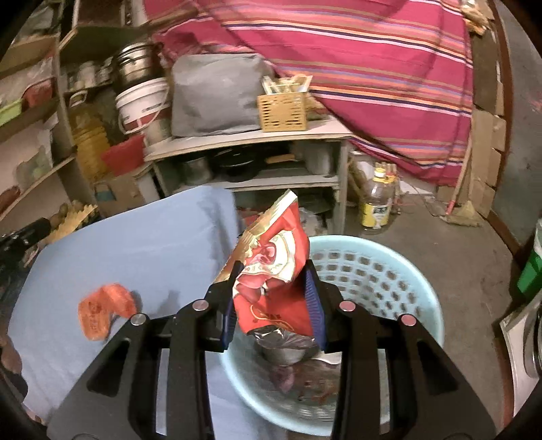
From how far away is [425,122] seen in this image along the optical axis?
0.806m

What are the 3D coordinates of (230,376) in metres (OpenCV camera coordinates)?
(-0.036, 0.144, 0.144)

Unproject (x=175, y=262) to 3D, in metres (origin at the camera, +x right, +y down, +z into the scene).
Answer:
(-0.152, 0.075, 0.304)

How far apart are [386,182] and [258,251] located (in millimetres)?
910

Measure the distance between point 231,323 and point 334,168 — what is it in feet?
2.447

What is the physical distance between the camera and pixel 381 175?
2.770 feet

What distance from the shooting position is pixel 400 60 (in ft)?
2.125

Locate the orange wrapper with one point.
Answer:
(100,313)

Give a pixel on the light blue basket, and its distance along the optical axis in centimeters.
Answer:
(372,271), 27.2 centimeters

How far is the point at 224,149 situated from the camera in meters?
0.841

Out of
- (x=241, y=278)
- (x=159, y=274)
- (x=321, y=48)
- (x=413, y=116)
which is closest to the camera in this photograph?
(x=241, y=278)

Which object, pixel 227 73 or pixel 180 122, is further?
pixel 180 122

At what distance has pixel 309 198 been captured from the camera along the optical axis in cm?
101.4

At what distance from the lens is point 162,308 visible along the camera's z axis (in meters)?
0.234

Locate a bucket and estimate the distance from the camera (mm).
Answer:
(142, 105), 742 mm

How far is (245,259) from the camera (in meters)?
0.111

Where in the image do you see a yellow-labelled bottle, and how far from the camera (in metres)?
[377, 203], 0.897 metres

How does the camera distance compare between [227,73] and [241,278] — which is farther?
[227,73]

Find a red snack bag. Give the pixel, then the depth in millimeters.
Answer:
[271, 288], 98 millimeters

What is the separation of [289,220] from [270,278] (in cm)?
3.6

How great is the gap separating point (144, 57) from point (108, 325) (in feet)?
3.443

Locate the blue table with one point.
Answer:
[135, 254]

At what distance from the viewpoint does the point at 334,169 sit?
744 mm
